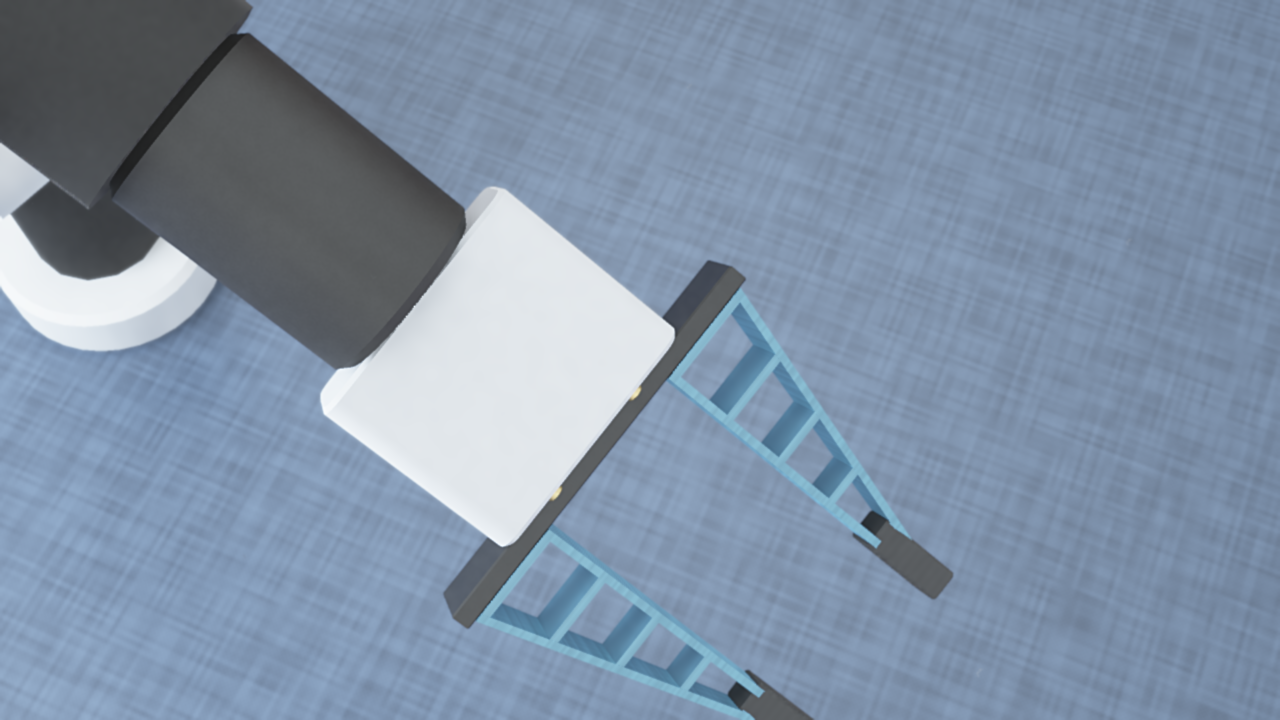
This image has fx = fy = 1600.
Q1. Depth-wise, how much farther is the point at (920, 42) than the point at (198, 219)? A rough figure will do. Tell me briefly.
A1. Roughly 51 centimetres.

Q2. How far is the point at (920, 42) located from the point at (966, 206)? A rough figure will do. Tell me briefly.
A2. About 11 centimetres.

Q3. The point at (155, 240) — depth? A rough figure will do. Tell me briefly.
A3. About 80 centimetres.

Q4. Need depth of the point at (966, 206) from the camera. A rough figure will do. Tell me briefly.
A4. About 85 centimetres.

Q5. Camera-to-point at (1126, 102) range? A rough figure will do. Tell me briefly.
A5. 88 centimetres or so.

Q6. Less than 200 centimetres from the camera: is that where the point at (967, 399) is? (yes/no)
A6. yes

